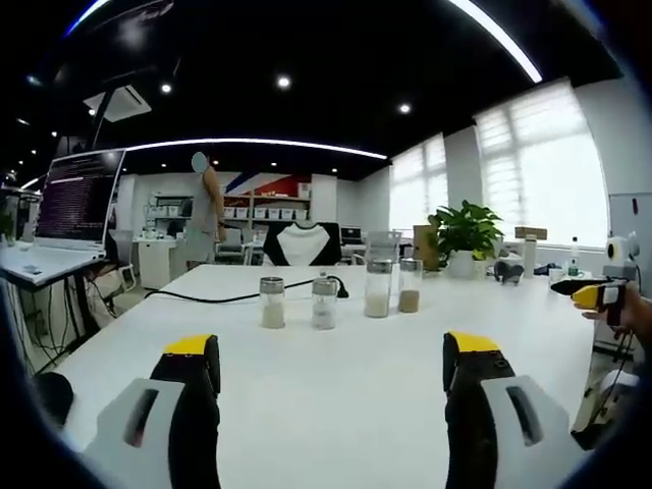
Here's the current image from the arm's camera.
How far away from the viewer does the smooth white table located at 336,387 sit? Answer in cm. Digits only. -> 20.7
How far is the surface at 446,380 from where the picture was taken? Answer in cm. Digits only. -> 7.5
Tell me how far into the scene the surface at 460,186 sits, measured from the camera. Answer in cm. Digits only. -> 260.6
